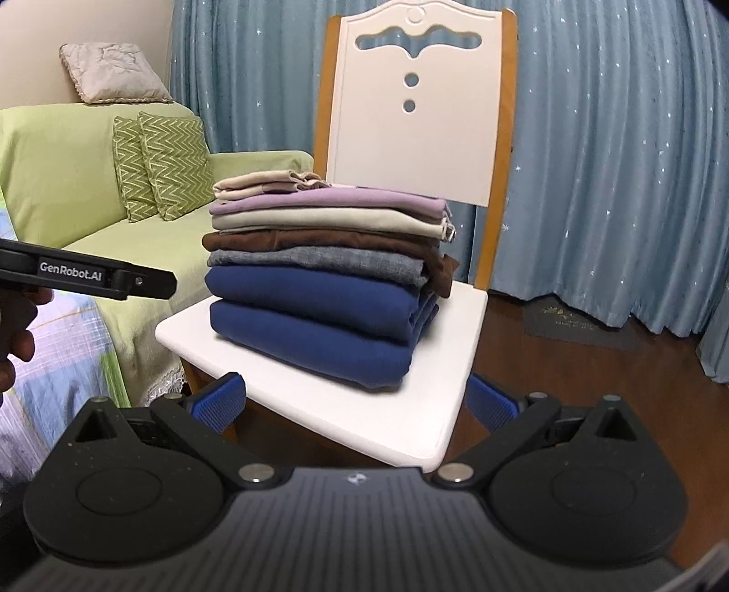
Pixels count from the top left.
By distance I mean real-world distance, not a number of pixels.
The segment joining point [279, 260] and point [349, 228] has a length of 7.5 cm.
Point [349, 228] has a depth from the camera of 27.9 cm.
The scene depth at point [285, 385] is 32.1 cm.
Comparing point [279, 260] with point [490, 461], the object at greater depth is point [279, 260].
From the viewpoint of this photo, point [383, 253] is 27.1 cm away.
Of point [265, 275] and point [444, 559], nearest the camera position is point [444, 559].
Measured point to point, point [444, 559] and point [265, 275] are 30.2 cm apart.
